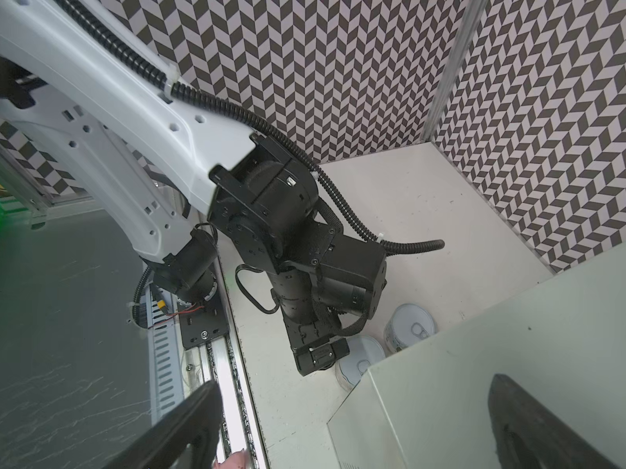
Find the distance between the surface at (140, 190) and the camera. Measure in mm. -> 342 mm
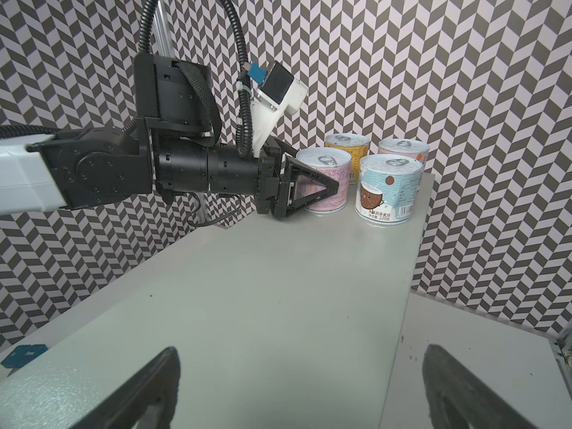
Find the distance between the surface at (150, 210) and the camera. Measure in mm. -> 826 mm
